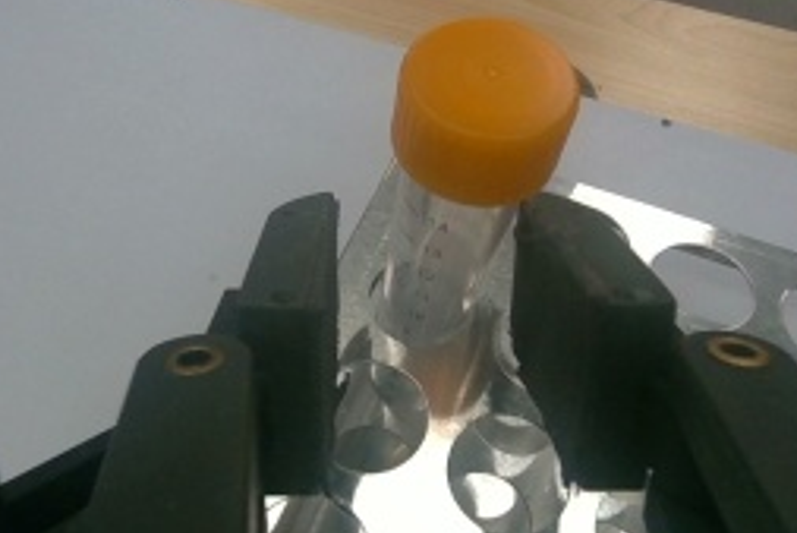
Quick check: the orange cap at [486, 86] wider than 4 cm?
No
